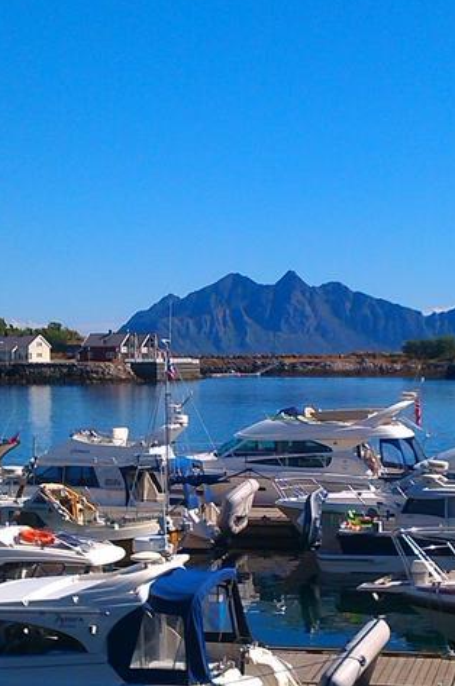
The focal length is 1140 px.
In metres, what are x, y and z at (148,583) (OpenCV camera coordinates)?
(-0.92, 2.83, 13.22)

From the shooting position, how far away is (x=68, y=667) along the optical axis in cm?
1310

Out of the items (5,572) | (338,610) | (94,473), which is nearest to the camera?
(5,572)

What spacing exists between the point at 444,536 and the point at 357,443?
10.3 metres

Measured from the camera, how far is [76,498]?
29.0 m

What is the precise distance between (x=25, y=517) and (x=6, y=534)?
8.06 meters

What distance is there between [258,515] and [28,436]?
4634cm

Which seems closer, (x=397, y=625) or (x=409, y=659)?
(x=409, y=659)

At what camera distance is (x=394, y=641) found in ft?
69.1

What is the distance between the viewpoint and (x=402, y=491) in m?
28.0

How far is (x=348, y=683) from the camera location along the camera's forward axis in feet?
41.0

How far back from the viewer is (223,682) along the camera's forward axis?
12837 millimetres

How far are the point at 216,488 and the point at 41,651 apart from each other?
19.4 meters

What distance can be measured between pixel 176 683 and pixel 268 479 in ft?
68.5

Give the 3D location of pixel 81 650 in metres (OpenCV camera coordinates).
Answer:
(-1.69, 3.58, 13.13)

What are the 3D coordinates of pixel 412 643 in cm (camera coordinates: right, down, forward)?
(348, 568, 2102)

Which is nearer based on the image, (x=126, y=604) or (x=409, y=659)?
(x=126, y=604)

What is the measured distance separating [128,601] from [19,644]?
1513mm

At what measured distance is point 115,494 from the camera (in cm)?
3058

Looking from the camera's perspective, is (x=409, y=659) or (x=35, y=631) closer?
(x=35, y=631)

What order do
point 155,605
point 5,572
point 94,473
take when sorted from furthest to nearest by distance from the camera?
point 94,473 > point 5,572 > point 155,605

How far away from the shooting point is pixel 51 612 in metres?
13.3

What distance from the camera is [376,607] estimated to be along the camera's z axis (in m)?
24.1
